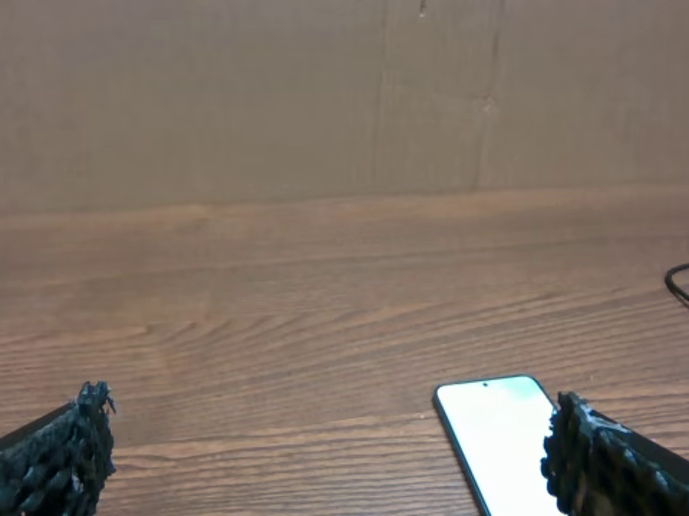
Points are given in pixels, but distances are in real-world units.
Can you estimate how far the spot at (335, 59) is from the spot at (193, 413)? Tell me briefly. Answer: Best guess: 16.8 inches.
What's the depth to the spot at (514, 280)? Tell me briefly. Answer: That's 18.1 inches.
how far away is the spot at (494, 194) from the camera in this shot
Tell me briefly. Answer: About 25.6 inches.
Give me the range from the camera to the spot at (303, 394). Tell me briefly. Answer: I'd say 12.8 inches.
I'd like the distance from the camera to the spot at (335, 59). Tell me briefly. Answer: Its depth is about 21.8 inches.
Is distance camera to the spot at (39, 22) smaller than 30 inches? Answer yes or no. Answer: yes
